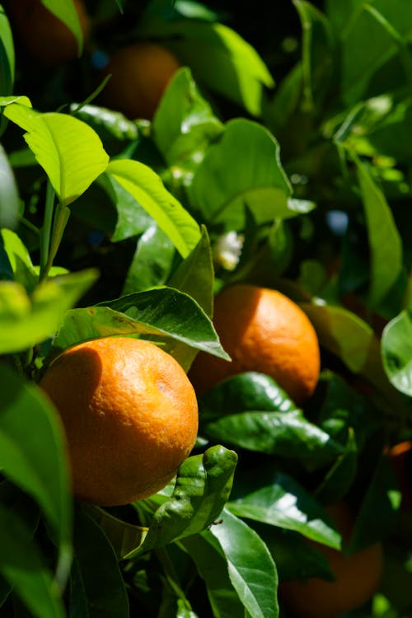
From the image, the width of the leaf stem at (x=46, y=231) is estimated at 0.4 cm.
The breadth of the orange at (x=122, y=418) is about 6.8 cm.
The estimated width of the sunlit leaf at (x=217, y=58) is 3.9 cm.
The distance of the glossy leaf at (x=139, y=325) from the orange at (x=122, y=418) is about 4.0 cm.
